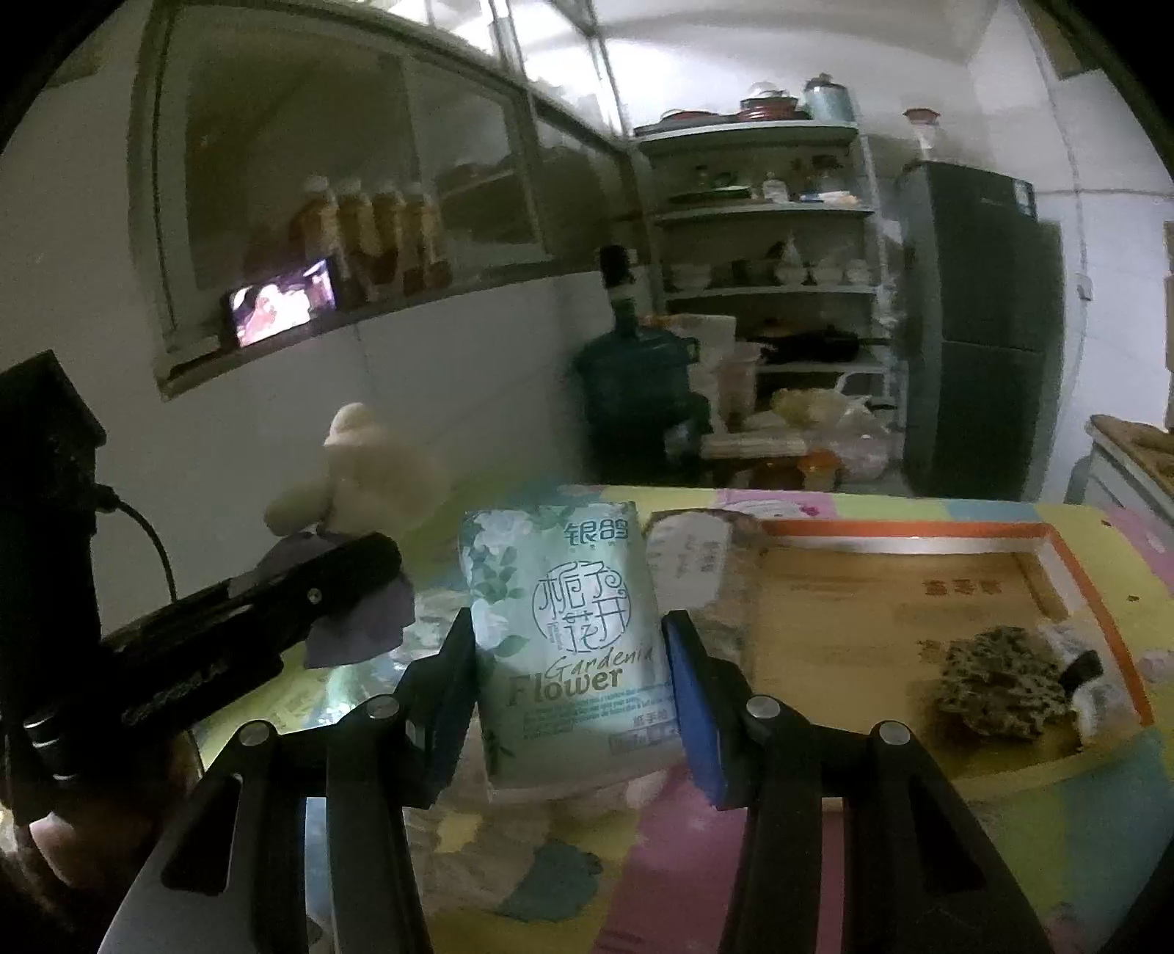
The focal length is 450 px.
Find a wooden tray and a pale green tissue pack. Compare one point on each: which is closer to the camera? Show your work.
Wooden tray: pixel (843, 587), depth: about 29.2 cm
Pale green tissue pack: pixel (569, 630), depth: about 10.1 cm
Depths: 10.1 < 29.2
Answer: pale green tissue pack
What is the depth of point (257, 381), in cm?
35.4
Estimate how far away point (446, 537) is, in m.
0.489
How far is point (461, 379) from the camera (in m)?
0.661
